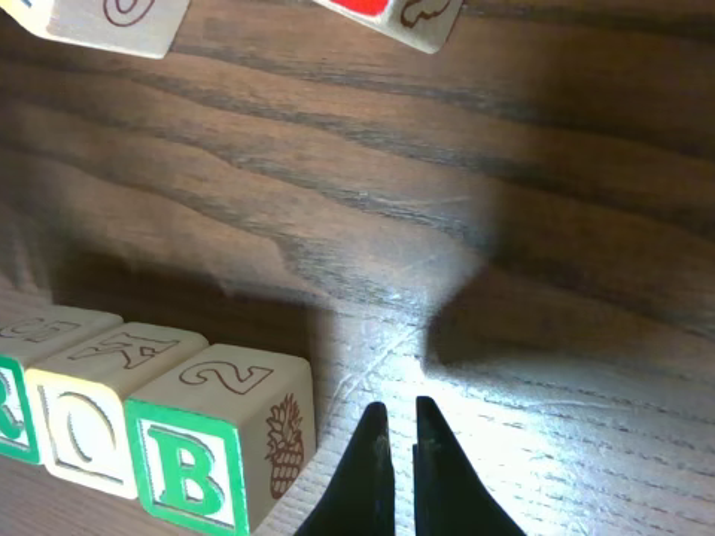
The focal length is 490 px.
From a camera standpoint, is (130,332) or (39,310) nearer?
(130,332)

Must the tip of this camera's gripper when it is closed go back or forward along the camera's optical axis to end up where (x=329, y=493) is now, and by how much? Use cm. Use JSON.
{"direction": "back", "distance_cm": 3.1}

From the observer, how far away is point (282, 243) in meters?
0.117

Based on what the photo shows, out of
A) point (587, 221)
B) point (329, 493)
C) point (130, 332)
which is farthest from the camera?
point (130, 332)

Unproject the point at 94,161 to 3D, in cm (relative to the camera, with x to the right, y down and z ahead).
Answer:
(-7.0, -2.9, 13.4)

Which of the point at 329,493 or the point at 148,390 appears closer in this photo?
the point at 329,493

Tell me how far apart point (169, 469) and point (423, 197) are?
0.261ft

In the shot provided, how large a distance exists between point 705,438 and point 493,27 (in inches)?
3.48

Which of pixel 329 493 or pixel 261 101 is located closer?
pixel 329 493

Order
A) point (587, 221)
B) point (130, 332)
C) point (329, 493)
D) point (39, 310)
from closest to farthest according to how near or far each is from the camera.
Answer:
point (329, 493)
point (587, 221)
point (130, 332)
point (39, 310)

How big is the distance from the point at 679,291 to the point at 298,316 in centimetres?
8.2

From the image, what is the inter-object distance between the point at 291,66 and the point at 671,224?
82 millimetres

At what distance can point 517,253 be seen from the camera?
0.312ft

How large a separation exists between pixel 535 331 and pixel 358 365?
4.2cm

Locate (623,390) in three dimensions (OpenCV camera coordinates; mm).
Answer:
(53, 25, 93)

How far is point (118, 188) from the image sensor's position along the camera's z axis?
133 millimetres

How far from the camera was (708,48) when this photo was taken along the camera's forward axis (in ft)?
0.244

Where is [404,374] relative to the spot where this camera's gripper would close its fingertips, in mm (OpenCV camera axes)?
(5, -10, 17)

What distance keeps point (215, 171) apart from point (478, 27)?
0.224 feet

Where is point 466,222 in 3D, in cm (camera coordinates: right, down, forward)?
(2.2, -0.9, 9.8)

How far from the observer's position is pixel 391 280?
0.353ft

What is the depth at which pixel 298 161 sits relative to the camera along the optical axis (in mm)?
109

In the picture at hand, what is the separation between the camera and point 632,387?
3.64 inches

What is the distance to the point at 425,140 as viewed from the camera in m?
0.097

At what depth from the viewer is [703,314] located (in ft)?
0.276

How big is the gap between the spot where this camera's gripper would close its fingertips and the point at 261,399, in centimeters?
2.9

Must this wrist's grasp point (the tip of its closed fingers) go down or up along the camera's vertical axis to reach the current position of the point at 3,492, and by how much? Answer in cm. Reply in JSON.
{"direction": "down", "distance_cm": 5.3}
